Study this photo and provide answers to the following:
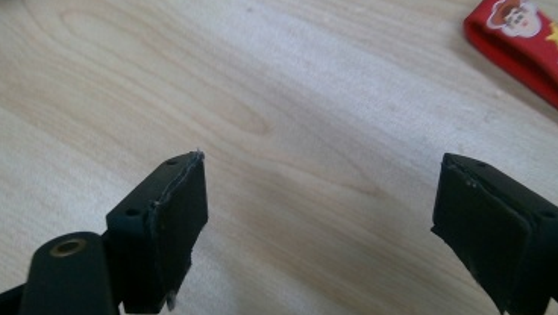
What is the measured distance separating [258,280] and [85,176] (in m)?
0.079

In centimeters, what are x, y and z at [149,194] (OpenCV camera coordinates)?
(-2.8, 0.8, 7.3)

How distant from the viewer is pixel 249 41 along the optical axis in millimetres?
136

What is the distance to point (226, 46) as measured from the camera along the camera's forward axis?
5.39 inches

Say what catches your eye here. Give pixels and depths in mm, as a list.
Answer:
- red keychain strap (548, 50): 111 mm

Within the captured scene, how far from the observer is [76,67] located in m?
0.141

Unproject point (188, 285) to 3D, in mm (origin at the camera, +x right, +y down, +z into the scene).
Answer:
(-33, 47, 121)

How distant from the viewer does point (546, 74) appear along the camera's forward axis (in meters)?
0.119

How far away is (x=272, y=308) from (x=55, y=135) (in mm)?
109

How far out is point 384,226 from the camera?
119 millimetres

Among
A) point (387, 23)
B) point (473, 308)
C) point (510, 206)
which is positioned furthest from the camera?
point (387, 23)

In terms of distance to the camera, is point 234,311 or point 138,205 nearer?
point 138,205

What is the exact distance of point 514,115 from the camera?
4.82 inches

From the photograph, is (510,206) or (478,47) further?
(478,47)

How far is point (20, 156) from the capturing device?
0.135 m

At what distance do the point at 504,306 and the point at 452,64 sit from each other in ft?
0.308

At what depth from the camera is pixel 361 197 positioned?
0.122 meters

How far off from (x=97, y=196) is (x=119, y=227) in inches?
2.96
